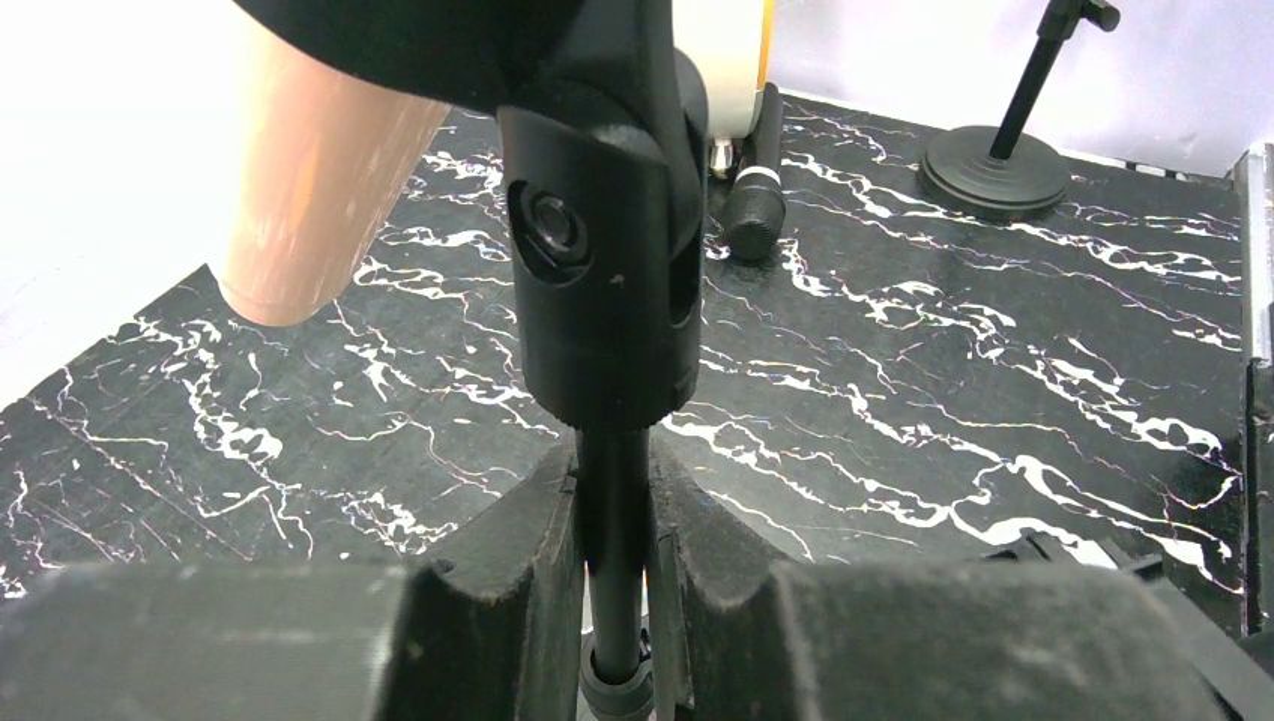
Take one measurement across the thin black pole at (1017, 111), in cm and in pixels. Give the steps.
Physical size ≈ 9.5 cm
Opposite edges: (996, 159), (1050, 41)
Apparent size = sqrt((1050 - 996)^2 + (159 - 41)^2) = 130 px
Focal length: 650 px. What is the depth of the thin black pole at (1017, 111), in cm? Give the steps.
Distance = focal length * physical size / apparent size = 650 * 9.5 / 130 = 47.5 cm
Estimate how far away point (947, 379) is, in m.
0.41
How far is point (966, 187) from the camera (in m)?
0.51
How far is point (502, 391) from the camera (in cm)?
42.0
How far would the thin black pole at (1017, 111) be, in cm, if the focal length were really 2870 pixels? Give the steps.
Distance = focal length * physical size / apparent size = 2870 * 9.5 / 130 = 209.7 cm
